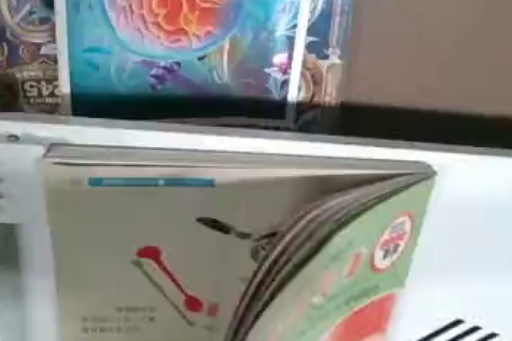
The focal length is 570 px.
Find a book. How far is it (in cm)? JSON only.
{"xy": [203, 6], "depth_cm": 30.6}
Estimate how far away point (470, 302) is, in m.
0.306
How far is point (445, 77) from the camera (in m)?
0.359
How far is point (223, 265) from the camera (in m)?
0.266
